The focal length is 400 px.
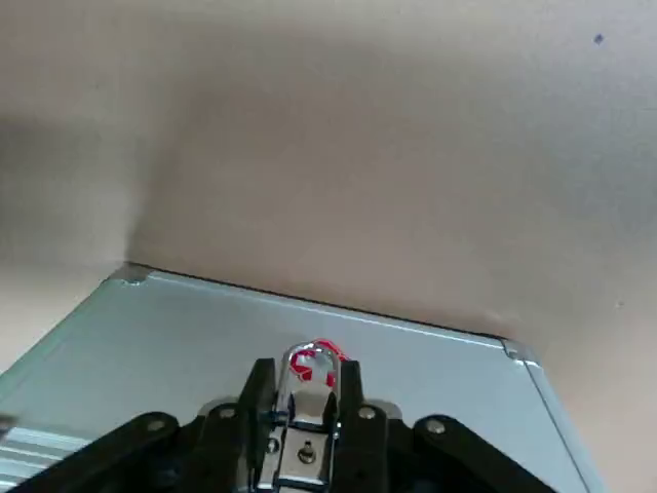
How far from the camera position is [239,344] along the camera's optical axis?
7.56 inches

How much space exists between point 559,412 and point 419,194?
0.124 meters

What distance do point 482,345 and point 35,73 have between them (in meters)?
0.268

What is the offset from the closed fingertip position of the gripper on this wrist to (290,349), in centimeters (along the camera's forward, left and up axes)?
(3.6, 1.1, 0.4)

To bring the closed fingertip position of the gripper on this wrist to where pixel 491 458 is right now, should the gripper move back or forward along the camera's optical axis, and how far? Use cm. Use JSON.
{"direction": "back", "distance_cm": 6.7}

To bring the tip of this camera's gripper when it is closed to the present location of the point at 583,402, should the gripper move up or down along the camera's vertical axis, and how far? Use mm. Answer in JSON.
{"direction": "down", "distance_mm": 47}

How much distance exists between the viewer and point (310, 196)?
207 mm

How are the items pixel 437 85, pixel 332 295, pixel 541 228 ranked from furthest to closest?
pixel 332 295, pixel 541 228, pixel 437 85

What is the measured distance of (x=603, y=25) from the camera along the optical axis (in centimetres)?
16.2

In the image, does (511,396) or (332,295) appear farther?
(332,295)

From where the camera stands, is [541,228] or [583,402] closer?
[541,228]

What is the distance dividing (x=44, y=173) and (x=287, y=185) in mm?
133

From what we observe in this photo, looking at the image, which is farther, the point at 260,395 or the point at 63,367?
the point at 63,367

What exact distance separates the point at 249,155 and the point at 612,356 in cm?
24.2

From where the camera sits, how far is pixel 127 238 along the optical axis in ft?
0.747

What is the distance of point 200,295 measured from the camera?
0.717ft

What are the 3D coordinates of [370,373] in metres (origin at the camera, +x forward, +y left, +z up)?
(0.189, -0.019, -0.058)

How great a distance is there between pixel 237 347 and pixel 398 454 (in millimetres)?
111

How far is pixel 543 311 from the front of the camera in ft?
0.749

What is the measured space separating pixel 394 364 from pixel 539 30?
161mm

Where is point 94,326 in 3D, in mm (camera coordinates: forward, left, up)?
(183, 109, -34)

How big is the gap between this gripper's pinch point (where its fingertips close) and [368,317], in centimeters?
7.9

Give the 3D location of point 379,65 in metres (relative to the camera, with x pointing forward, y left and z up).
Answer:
(0.175, -0.022, 0.083)

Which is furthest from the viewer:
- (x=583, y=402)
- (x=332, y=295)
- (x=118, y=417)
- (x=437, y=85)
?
(x=583, y=402)

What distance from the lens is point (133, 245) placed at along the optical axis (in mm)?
230

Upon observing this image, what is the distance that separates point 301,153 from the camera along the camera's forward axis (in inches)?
7.74

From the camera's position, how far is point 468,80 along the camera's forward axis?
17.5 cm
